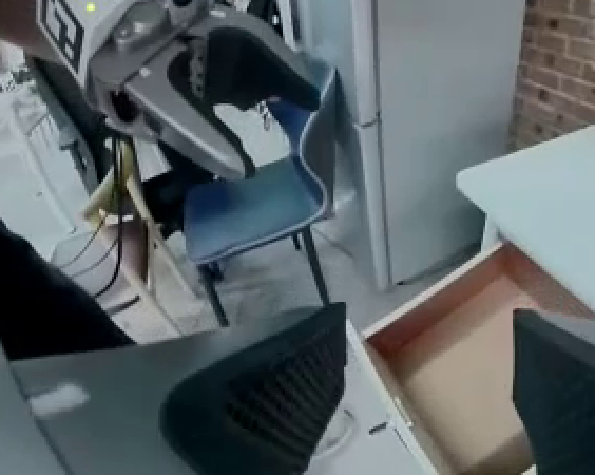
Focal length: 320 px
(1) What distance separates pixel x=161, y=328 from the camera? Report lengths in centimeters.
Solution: 126.3 cm
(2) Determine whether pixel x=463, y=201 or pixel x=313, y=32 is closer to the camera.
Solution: pixel x=313, y=32
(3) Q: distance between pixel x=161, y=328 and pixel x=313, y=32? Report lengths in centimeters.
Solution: 114.1 cm
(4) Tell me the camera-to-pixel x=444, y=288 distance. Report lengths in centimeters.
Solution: 48.6 cm
